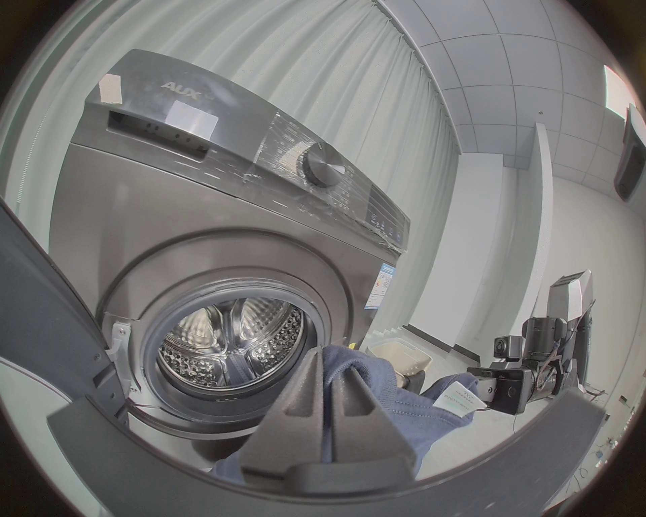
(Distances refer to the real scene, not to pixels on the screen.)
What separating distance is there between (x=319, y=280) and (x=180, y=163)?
25.3 centimetres

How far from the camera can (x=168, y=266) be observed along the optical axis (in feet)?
0.523

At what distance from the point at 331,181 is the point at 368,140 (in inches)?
41.30

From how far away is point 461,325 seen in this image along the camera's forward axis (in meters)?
1.852

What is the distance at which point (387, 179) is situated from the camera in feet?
3.929

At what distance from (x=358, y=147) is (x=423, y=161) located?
3.338 ft

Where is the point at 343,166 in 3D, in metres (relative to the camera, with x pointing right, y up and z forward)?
(0.030, 0.131, 0.232)

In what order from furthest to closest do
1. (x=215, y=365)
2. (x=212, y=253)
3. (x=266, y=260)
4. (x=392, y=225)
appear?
(x=215, y=365) > (x=392, y=225) > (x=266, y=260) > (x=212, y=253)

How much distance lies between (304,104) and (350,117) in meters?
0.327

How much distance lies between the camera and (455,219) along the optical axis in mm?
2160

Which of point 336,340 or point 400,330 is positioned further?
point 400,330

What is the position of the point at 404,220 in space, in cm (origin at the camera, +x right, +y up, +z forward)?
(19.8, 8.9, 39.5)

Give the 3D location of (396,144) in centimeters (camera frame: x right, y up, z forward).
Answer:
(58.7, 89.2, 117.2)

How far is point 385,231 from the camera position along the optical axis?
1.115ft

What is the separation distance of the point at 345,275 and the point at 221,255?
210mm

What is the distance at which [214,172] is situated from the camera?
15.4 cm

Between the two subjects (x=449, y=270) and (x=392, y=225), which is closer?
(x=392, y=225)

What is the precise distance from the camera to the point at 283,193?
205mm

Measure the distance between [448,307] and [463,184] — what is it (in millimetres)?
1884

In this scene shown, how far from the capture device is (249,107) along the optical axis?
5.97 inches

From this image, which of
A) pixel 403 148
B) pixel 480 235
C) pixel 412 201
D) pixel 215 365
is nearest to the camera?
pixel 215 365

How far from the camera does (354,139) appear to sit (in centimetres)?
91.7

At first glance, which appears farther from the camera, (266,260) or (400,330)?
(400,330)
